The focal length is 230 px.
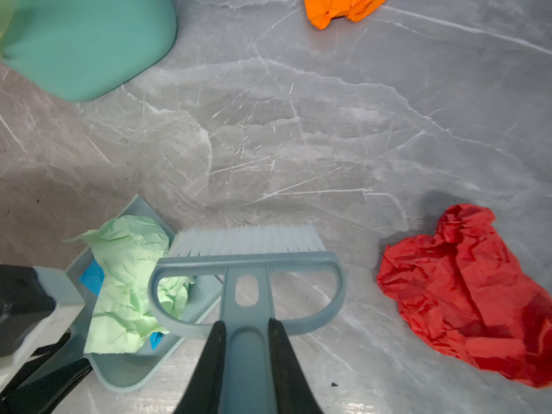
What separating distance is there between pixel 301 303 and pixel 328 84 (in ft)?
0.674

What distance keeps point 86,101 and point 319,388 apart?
37.7cm

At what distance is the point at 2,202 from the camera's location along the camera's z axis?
23.7 centimetres

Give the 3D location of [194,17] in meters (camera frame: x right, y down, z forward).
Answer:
(-0.105, -0.228, 0.281)

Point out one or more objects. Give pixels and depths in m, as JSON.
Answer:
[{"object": "white-bristled brush", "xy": [247, 265], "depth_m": 0.115}, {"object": "red wad", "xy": [473, 293], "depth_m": 0.185}]

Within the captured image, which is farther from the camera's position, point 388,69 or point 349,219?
point 388,69

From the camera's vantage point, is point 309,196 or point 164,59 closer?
point 309,196

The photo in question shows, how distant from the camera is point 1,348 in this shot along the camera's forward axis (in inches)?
3.68

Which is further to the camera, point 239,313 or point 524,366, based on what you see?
point 524,366

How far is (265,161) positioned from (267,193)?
32 mm

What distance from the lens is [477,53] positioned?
25.0cm

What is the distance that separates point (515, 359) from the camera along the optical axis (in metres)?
0.177

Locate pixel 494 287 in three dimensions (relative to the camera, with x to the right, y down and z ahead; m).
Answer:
(0.152, 0.053, 0.187)

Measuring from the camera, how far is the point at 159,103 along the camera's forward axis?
0.839 ft

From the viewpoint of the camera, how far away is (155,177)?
0.774 ft

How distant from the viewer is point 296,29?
0.881 feet

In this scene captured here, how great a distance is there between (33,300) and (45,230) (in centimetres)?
19.2

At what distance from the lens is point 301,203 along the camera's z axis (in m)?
0.224
